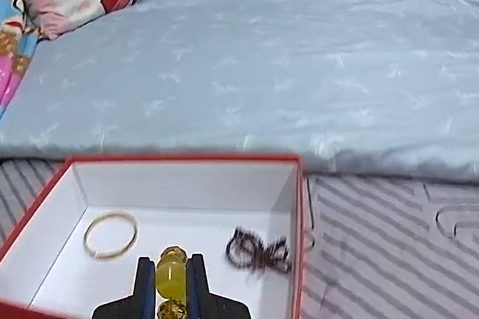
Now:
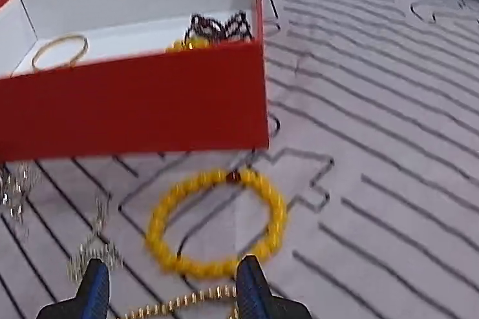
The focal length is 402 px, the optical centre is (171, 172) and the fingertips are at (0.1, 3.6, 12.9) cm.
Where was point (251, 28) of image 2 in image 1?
[289, 254]
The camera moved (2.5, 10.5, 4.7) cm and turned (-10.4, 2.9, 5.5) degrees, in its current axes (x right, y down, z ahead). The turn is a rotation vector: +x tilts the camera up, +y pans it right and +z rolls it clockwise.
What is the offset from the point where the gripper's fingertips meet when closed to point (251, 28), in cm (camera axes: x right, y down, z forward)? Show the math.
In image 1: (289, 254)
Lens distortion: too large to triangulate
Depth by eye: about 29.8 cm
Right of the camera: about 6.3 cm
Down from the camera: about -11.3 cm
From the fingertips = (right, down, depth) - fingertips = (6.3, -11.3, 29.8) - (0.1, 3.6, 12.9) = (6.2, -14.9, 16.9) cm
If I closed now, would that point be between the fingertips? no
